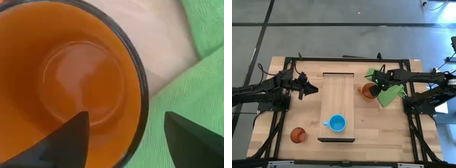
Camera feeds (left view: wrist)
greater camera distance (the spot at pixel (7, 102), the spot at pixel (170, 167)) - The spot at pixel (170, 167)
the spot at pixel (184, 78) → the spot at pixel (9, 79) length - 6.0 inches
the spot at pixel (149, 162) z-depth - 8.0 inches
